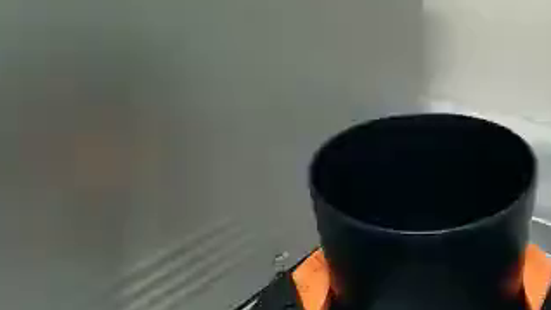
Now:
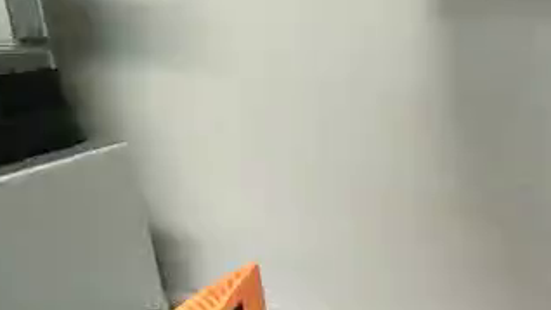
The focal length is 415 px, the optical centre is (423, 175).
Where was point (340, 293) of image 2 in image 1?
out of view
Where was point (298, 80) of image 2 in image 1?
out of view
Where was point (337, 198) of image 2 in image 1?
out of view
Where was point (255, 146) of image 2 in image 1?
out of view
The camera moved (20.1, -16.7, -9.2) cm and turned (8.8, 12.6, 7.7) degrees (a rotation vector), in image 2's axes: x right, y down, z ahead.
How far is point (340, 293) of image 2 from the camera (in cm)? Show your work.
Same point in image 1: out of view, so can't triangulate
Estimated depth ≈ 47.4 cm
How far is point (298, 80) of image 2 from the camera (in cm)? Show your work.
Same point in image 1: out of view, so can't triangulate
Estimated depth ≈ 40.7 cm
